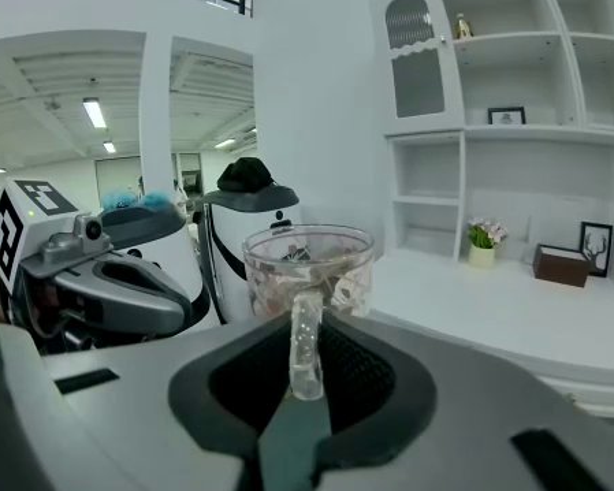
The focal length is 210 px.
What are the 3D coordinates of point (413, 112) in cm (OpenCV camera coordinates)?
(39.1, -47.1, 60.1)

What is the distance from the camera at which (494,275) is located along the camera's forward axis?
23.58 inches

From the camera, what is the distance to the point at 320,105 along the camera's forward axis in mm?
1142

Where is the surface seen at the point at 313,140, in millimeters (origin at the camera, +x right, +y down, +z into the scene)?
(44, -701, 1264)

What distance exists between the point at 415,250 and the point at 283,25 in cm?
192.0

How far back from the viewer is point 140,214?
62.4cm

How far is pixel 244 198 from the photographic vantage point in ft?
3.346

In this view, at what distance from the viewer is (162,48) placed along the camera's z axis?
93.8cm

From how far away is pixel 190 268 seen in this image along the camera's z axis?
798 millimetres

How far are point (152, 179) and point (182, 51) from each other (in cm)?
124.0

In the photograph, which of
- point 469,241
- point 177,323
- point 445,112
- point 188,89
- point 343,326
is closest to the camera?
point 343,326

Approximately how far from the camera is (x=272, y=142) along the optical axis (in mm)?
1568

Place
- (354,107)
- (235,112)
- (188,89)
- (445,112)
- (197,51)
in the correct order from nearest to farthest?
(445,112) < (354,107) < (197,51) < (188,89) < (235,112)

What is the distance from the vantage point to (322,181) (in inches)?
51.88

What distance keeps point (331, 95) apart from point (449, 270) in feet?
3.784

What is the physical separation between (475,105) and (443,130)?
0.956 ft

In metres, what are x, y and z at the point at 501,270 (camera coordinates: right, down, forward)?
(0.737, 0.121, 0.620)

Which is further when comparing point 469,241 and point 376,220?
point 376,220

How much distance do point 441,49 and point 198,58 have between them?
220.1 cm

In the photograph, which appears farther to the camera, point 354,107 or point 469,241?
point 354,107

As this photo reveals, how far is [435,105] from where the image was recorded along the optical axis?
541mm

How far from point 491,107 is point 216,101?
12.020 feet
